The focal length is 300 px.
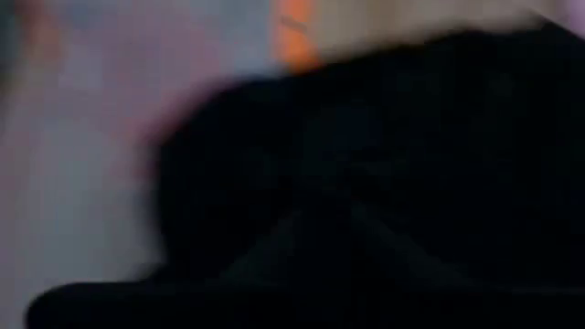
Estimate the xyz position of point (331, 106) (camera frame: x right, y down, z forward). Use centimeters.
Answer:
(3.2, -5.2, 26.1)

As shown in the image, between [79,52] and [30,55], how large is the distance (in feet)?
0.160

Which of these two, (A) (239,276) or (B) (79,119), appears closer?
(A) (239,276)

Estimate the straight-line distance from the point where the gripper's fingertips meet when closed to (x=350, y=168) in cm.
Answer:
14.8

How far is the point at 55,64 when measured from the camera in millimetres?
284

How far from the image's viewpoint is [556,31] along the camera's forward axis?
0.878ft

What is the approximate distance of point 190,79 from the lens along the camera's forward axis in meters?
0.276

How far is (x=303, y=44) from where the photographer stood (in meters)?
0.279

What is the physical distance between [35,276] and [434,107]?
14.84 inches

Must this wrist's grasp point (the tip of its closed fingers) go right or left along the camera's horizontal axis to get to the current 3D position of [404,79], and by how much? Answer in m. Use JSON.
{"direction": "right", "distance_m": 0.090}

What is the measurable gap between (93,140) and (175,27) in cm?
13.1

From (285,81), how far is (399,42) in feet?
0.376

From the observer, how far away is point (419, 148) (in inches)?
10.15

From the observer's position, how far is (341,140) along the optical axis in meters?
0.256

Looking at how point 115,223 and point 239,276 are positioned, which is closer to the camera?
point 239,276

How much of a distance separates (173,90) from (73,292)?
0.269 m

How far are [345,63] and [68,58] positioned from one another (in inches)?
10.47

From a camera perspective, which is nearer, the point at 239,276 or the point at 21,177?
the point at 239,276

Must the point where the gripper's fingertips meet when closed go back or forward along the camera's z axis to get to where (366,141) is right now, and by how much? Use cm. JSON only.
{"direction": "forward", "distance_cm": 14.9}

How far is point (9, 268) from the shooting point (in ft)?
0.827

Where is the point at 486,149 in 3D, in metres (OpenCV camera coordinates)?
(0.165, -0.014, 0.254)

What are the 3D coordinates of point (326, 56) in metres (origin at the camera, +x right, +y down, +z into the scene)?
(0.030, -0.102, 0.276)

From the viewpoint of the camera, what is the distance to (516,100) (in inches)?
10.28

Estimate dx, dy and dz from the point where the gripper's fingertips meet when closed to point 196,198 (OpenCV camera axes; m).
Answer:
(-0.092, 0.009, 0.137)

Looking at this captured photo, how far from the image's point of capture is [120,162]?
265 mm
